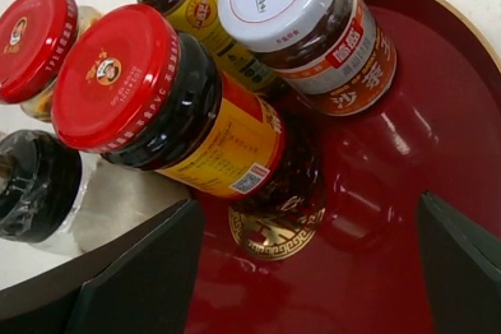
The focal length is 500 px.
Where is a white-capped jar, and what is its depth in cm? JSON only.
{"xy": [290, 4], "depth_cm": 22.5}
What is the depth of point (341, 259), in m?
0.276
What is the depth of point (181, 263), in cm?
12.8
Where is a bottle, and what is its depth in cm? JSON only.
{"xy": [142, 100], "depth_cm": 18.9}
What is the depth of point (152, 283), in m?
0.107
